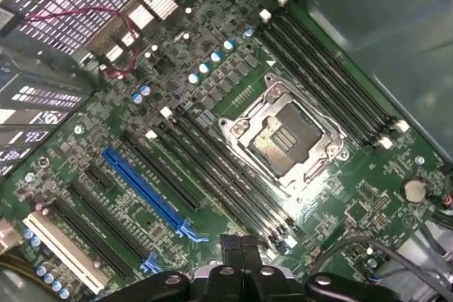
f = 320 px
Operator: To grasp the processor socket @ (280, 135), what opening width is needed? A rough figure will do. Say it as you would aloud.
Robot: Three inches.
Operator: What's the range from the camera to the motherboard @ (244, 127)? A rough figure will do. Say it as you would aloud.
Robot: Eleven inches.
